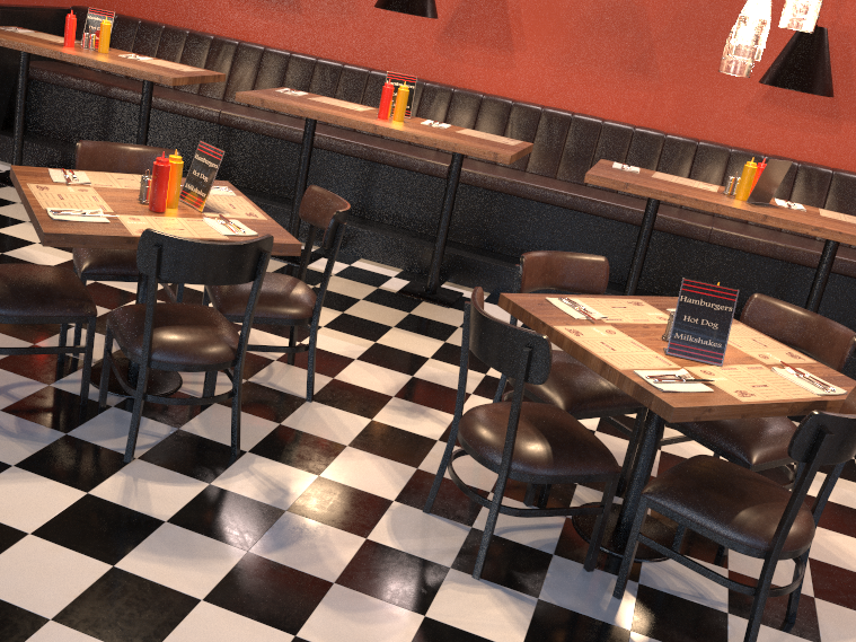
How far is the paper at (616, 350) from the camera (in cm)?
335.7
